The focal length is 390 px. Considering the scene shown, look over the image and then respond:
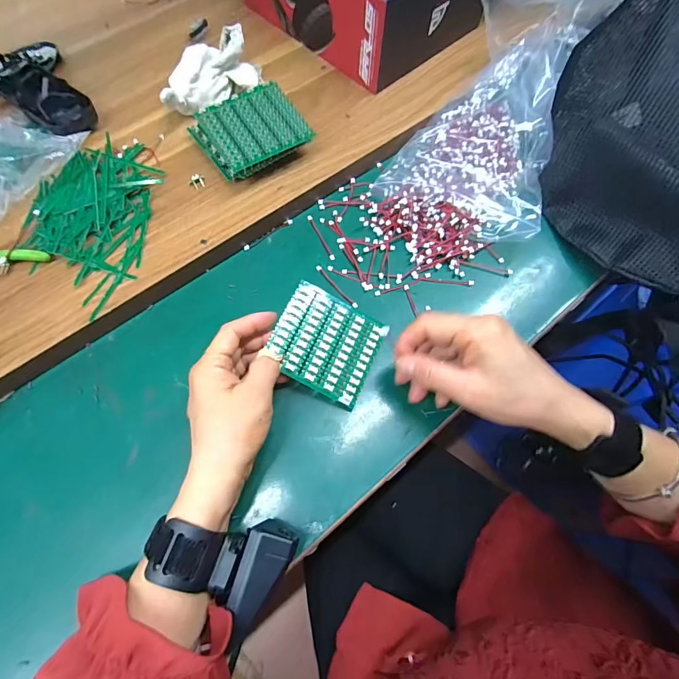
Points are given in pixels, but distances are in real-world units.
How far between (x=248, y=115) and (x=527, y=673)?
19.09 inches

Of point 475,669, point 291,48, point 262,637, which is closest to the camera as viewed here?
point 475,669

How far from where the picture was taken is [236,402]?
0.834 ft

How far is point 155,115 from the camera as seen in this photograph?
41.9 centimetres

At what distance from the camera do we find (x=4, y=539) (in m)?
0.29

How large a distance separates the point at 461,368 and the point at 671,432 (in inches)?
6.27

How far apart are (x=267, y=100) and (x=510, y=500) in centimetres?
47.5

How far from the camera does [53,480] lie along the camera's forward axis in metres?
0.30

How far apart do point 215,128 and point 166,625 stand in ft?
1.31

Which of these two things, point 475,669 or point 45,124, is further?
point 45,124

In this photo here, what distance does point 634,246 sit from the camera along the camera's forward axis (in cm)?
35.9

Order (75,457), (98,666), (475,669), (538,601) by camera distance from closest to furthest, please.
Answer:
(98,666) < (475,669) < (75,457) < (538,601)

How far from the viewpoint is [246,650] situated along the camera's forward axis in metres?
0.86

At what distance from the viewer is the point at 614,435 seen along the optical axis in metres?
0.25

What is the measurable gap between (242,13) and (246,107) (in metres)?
0.22

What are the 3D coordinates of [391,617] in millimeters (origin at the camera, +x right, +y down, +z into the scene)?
(51, 275, 380)

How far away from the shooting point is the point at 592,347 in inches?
20.17

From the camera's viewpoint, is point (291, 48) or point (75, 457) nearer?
point (75, 457)

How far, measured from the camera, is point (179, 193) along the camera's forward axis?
37.9 cm

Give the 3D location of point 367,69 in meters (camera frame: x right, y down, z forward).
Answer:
(0.029, -0.291, 0.422)

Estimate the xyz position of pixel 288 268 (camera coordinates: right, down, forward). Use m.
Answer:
(-0.051, -0.070, 0.379)

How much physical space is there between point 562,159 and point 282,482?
1.342 feet

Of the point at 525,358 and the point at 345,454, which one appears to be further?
the point at 345,454
